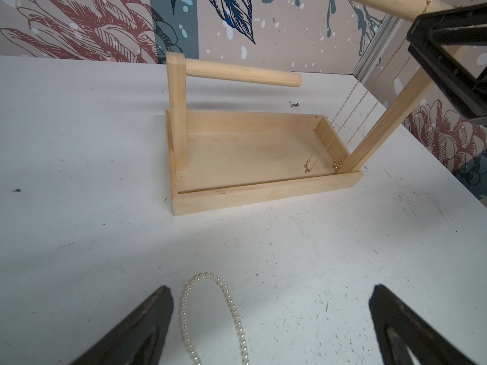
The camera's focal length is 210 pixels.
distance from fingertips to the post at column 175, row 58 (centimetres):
20
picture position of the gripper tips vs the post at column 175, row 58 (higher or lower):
lower
